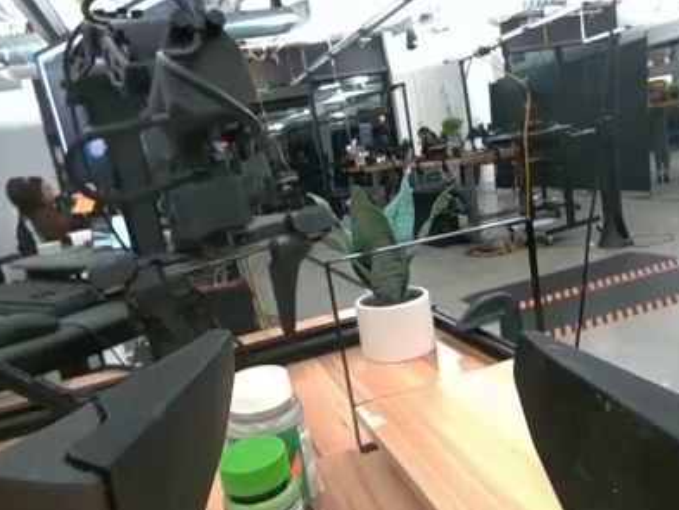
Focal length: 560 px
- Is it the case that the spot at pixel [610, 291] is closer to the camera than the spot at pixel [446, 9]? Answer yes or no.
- Yes.
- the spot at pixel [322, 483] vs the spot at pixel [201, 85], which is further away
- The more distant is the spot at pixel [322, 483].
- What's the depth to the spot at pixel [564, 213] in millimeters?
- I'd estimate 3964 mm.
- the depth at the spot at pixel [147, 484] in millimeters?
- Close to 66 mm.
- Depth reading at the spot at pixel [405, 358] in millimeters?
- Looks like 713 mm.
